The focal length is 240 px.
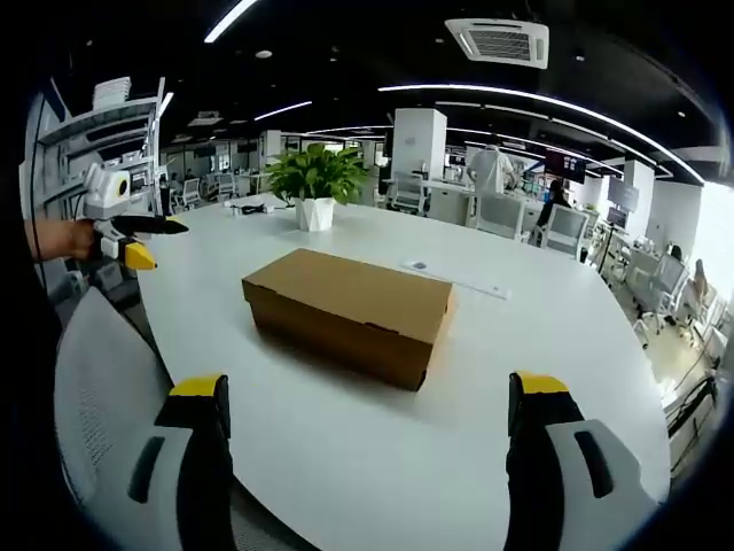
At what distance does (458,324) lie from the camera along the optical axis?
422 millimetres

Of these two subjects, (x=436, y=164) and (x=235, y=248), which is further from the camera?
(x=436, y=164)

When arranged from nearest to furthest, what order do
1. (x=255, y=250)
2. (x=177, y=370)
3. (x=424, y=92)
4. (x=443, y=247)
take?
(x=177, y=370)
(x=255, y=250)
(x=443, y=247)
(x=424, y=92)

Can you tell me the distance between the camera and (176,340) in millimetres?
318

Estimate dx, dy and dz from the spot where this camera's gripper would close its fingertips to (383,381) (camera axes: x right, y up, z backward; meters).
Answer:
(0.009, -0.092, -0.175)

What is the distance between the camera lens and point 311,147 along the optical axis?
2.403ft

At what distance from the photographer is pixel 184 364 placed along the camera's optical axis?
0.909 feet

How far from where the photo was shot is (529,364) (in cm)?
31.7

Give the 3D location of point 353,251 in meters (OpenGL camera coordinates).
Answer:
(-0.043, 0.060, -0.714)

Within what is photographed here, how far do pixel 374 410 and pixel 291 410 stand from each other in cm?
10.1

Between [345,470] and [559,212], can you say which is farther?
[559,212]

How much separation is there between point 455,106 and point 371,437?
613.9cm

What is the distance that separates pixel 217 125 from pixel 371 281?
7.558m

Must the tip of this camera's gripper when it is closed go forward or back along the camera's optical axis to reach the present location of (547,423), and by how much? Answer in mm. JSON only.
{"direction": "back", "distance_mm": 72}

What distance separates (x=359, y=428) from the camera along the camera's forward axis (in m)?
0.236

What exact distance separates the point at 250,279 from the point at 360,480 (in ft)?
1.044

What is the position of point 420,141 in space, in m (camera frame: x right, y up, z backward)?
(1.217, 3.054, -5.009)

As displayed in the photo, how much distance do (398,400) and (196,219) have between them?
139.3 cm

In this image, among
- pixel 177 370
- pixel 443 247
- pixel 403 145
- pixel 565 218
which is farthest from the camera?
pixel 403 145

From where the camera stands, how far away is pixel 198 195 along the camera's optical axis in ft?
14.152

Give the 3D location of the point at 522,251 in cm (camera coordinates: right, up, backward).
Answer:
(61.0, 8.0, -82.0)

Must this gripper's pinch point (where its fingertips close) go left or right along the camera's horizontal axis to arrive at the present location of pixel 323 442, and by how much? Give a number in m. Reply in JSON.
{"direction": "left", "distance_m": 0.060}

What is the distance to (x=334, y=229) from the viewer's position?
0.925 meters

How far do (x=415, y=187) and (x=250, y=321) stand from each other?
3300 millimetres

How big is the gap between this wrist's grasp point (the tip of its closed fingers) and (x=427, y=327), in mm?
153

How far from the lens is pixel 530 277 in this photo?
24.38 inches

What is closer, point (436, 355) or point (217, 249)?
point (436, 355)
